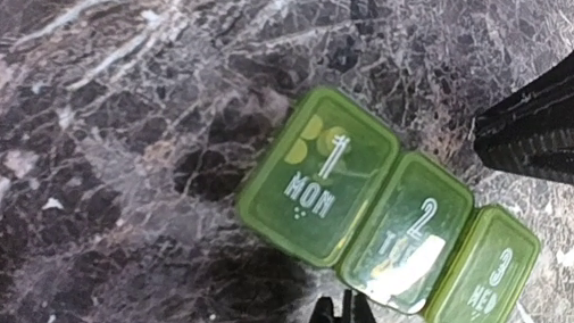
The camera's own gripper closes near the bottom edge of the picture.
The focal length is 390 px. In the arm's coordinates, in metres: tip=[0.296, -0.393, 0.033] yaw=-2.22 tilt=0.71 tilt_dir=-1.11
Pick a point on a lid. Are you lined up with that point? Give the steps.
Lid: at (309, 193)
Where the gripper would land, going straight down: (320, 293)
Error right in the picture ≈ -0.011 m
Error up in the picture ≈ 0.032 m
Picture right, in the arm's axes = (cos(yaw), sin(yaw)) = (cos(-2.22), sin(-2.22)) = (-0.605, -0.797)
Picture up, in the arm's axes = (-sin(yaw), cos(yaw)) = (0.797, -0.605)
Move = error right · picture right + error up · picture up = -0.011 · (-0.605, -0.797) + 0.032 · (0.797, -0.605) = (0.032, -0.011) m
Target = tip + move = (0.296, -0.393) + (0.032, -0.011) = (0.328, -0.404) m
Distance to move = √(0.032² + (-0.011)²) = 0.034 m
Lined up (within 0.02 m)? 0.034 ≥ 0.02, so no
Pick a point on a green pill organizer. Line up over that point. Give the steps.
Green pill organizer: at (359, 207)
Where the gripper would land, going straight down: (320, 293)
Error right in the picture ≈ 0.002 m
Error up in the picture ≈ 0.028 m
Picture right, in the arm's axes = (cos(yaw), sin(yaw)) = (cos(-2.22), sin(-2.22)) = (-0.605, -0.797)
Picture up, in the arm's axes = (-sin(yaw), cos(yaw)) = (0.797, -0.605)
Move = error right · picture right + error up · picture up = 0.002 · (-0.605, -0.797) + 0.028 · (0.797, -0.605) = (0.021, -0.019) m
Target = tip + move = (0.296, -0.393) + (0.021, -0.019) = (0.317, -0.412) m
Distance to move = √(0.021² + (-0.019)²) = 0.028 m
Lined up to begin with (within 0.02 m)? 0.028 ≥ 0.02, so no
